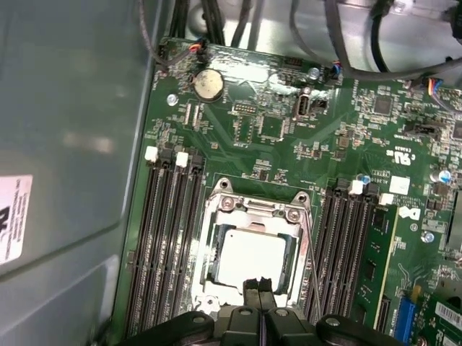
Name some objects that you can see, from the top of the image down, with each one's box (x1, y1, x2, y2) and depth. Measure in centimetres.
1. black cable: [325, 0, 462, 81], 14.6 cm
2. black cable: [230, 0, 251, 48], 21.5 cm
3. black cable: [289, 0, 332, 66], 21.3 cm
4. black cable: [370, 15, 389, 72], 20.3 cm
5. green motherboard: [111, 45, 462, 344], 20.1 cm
6. silver screw: [308, 68, 321, 81], 19.9 cm
7. silver screw: [167, 94, 178, 106], 20.0 cm
8. black RAM slot: [125, 167, 159, 337], 20.4 cm
9. black RAM slot: [141, 168, 178, 330], 20.1 cm
10. black RAM slot: [172, 170, 202, 314], 19.9 cm
11. black RAM slot: [304, 182, 377, 323], 19.7 cm
12. silver screw: [221, 197, 235, 211], 19.6 cm
13. silver screw: [287, 209, 300, 222], 19.6 cm
14. silver screw: [421, 231, 435, 243], 20.0 cm
15. blue connector: [393, 298, 416, 345], 19.7 cm
16. silver screw: [275, 309, 289, 316], 11.5 cm
17. silver screw: [326, 318, 340, 327], 10.1 cm

